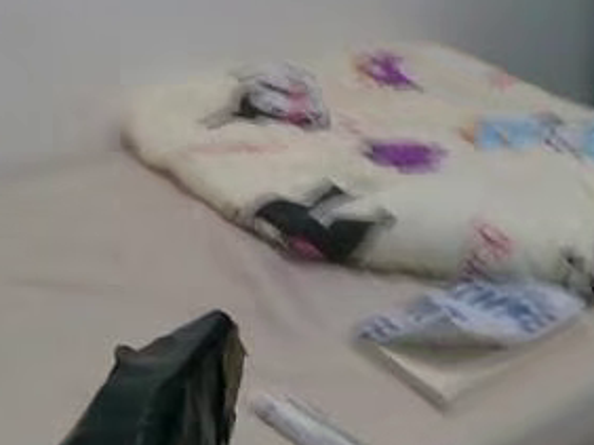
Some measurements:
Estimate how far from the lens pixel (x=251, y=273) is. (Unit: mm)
1010 millimeters
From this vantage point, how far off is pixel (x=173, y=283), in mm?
1006 millimeters
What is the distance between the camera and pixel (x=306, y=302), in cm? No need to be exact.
95 centimeters
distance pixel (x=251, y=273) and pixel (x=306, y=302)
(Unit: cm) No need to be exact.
9 centimeters
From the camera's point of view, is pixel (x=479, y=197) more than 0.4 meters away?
Yes
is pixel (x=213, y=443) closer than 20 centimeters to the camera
Yes
